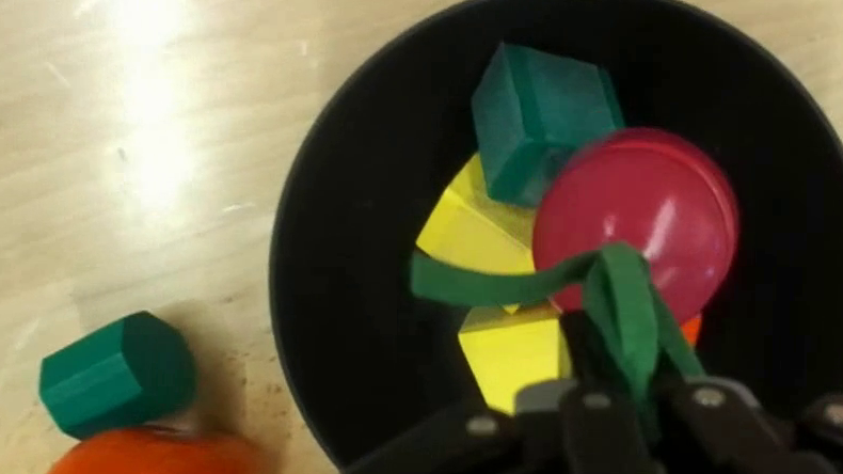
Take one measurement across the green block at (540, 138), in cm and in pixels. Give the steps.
Real size ≈ 4.6 cm
Endpoints: (523, 207), (562, 56)
Apparent size = √((562 − 523)² + (207 − 56)²) = 156 px
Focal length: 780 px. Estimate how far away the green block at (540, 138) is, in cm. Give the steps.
Depth = focal length × real size / apparent size = 780 × 4.6 / 156 = 23.0 cm
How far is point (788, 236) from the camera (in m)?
0.243
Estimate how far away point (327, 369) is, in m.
0.254
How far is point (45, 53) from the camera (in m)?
0.320
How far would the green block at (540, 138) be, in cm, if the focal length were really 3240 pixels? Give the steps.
Depth = focal length × real size / apparent size = 3240 × 4.6 / 156 = 95.5 cm
